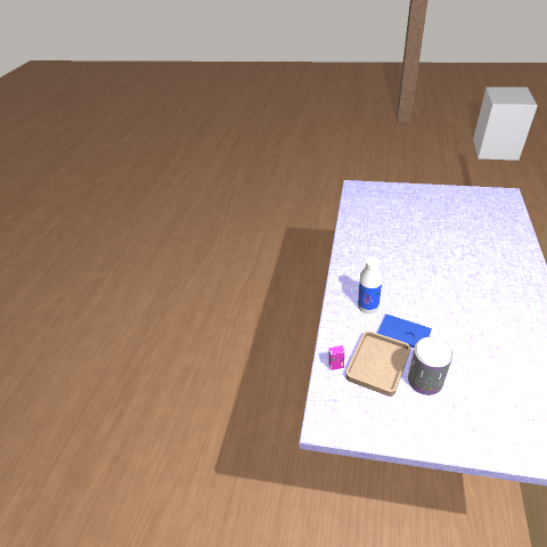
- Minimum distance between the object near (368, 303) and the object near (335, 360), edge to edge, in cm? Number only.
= 15.7
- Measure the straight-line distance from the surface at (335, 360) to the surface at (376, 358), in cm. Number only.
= 10.2
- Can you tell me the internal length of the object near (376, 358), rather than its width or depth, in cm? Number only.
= 12.7
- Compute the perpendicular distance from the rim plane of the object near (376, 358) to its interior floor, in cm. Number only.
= 1.4
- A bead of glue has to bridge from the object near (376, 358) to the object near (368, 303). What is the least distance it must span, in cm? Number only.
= 6.9
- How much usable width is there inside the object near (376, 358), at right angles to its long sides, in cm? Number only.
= 10.0
